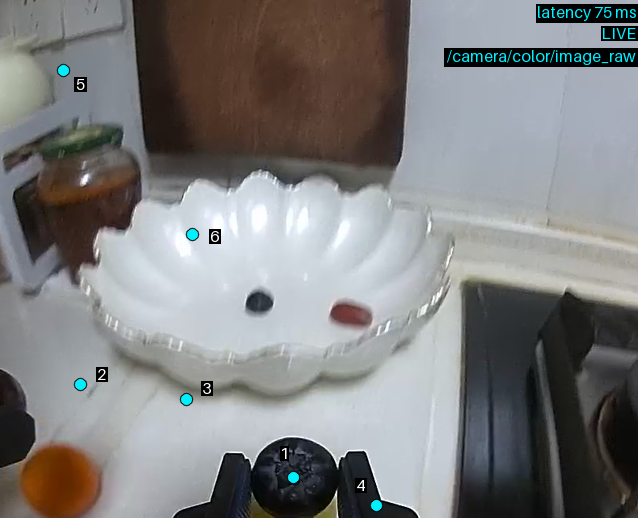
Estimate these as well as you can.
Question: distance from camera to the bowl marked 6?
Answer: Approx. 45.2 centimetres

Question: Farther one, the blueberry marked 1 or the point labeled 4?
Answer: The blueberry marked 1

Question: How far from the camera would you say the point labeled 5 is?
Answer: Approx. 49.9 centimetres

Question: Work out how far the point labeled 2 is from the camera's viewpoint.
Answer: Approx. 32.1 centimetres

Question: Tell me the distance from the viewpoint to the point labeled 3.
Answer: Approx. 31.1 centimetres

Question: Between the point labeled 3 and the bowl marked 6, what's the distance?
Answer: Approx. 18.6 centimetres

